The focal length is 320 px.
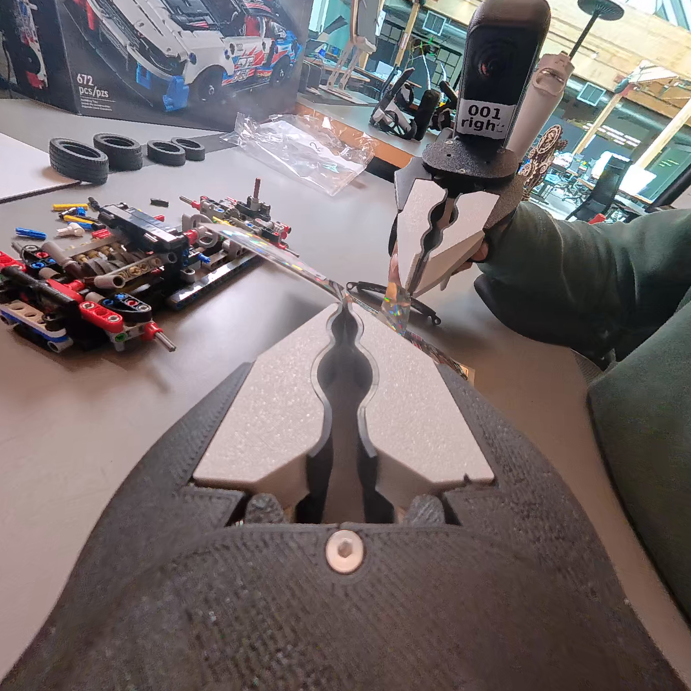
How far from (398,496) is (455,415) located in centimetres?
2.4

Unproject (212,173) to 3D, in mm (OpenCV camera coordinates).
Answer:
(-180, -233, 419)

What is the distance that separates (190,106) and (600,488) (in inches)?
27.98

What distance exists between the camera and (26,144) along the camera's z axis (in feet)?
1.020

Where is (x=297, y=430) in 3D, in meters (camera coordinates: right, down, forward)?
(-0.012, 0.020, 0.075)

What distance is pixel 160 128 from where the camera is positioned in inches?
18.77

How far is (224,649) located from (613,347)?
0.507 meters

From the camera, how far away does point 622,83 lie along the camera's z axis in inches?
184.05

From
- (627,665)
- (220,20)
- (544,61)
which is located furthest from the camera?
(544,61)

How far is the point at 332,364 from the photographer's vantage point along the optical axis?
0.782 ft

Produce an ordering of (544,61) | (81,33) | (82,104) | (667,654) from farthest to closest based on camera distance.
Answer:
(544,61)
(82,104)
(81,33)
(667,654)

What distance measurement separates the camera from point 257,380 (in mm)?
90

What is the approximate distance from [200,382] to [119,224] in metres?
0.117

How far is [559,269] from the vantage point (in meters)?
0.362

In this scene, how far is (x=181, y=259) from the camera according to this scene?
0.706 feet

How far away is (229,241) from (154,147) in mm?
227

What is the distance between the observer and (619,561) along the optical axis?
0.203 meters

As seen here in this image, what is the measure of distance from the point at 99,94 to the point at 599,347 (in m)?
0.734

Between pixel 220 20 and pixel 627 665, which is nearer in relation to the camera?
pixel 627 665

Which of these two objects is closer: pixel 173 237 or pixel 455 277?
pixel 173 237

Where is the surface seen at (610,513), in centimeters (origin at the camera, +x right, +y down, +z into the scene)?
(18.8, 11.9, 22.8)

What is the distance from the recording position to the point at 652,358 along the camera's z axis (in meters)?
0.262
